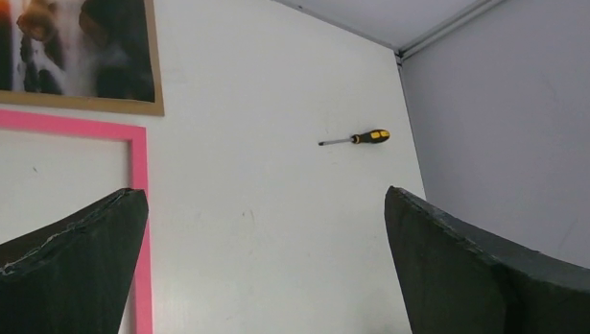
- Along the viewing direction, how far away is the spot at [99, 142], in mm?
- approx. 564mm
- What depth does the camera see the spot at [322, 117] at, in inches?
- approx. 34.0in
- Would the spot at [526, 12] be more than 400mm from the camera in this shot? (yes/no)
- yes
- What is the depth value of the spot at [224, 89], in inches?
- approx. 28.8in
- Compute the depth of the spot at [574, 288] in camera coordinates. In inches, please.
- approx. 2.6in
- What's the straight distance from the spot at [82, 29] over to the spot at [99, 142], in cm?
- approx. 18.2cm
